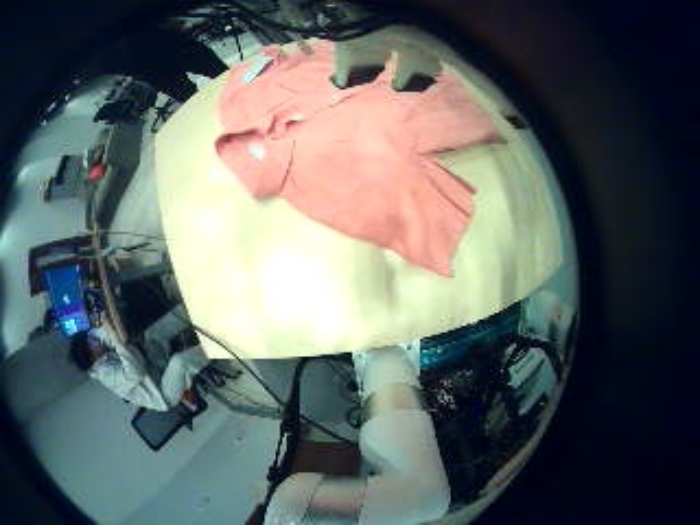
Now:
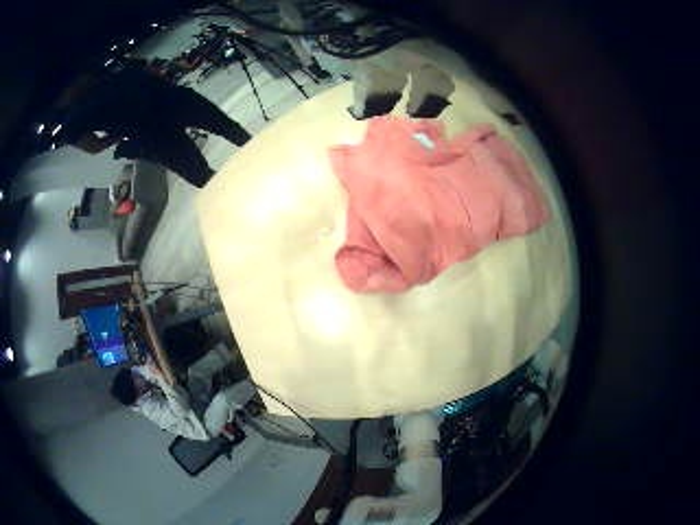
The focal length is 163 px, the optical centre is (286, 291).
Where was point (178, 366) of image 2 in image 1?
[139, 334]
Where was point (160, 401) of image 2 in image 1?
[115, 364]
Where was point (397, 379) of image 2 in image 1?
[349, 292]
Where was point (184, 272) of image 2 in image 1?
[149, 235]
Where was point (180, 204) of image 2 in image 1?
[150, 165]
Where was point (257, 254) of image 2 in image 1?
[198, 163]
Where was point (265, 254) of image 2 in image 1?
[205, 161]
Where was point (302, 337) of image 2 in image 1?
[234, 243]
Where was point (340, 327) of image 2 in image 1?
[274, 221]
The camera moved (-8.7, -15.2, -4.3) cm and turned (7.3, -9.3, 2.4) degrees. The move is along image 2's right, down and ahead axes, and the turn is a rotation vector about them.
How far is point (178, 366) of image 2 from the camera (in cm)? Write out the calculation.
In image 1: (139, 334)
Lens distortion: too large to triangulate
Depth: about 155.2 cm
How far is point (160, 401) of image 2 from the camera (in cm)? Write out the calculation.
In image 1: (115, 364)
Lens distortion: too large to triangulate
Depth: about 80.2 cm
